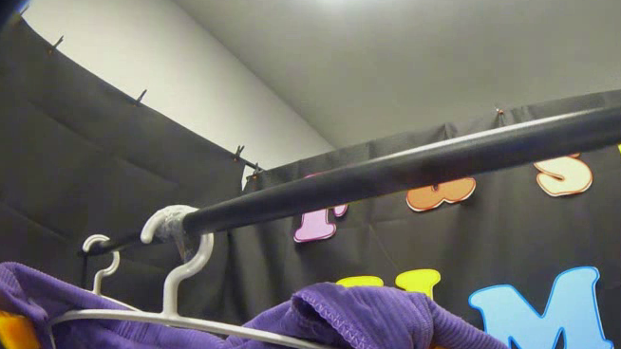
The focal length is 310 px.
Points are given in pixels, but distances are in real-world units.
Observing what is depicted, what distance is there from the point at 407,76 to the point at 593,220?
2.055 metres

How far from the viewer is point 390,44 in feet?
6.779

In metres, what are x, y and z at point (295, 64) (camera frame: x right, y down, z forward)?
(-0.185, -1.062, 2.496)

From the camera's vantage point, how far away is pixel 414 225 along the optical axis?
0.847 m

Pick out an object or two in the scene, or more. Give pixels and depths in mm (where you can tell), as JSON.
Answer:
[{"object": "hanger", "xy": [198, 323]}, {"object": "purple hem", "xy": [369, 328], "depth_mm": 106}, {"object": "black rail", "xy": [483, 148], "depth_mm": 102}]

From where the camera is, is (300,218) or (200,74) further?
(200,74)

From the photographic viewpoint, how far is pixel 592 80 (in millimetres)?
1584

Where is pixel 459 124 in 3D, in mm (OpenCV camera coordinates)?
(556, -229, 1053)

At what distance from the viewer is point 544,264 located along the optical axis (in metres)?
0.550

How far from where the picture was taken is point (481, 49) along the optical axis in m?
1.832

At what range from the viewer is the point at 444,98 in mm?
2353

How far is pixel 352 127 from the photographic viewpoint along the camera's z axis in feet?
10.041

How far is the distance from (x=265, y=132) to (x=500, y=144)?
8.798 feet

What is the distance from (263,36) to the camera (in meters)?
2.252

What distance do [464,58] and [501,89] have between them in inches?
18.77

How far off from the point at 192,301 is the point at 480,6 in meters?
2.415

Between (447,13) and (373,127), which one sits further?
(373,127)

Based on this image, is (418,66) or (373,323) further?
(418,66)
